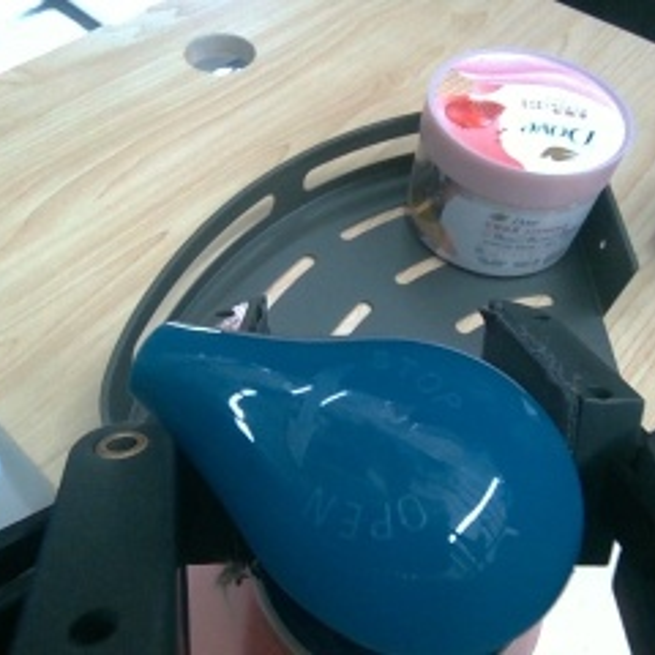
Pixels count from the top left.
- Stitching this image onto the left end of a panorama, would the pink-lidded jar sit nearer the stitch line than the far edge?
[a] yes [b] no
- a
- Which way should the camera pan to bring the pink-lidded jar to the centre of the view, left or right?
[a] right [b] left
- a
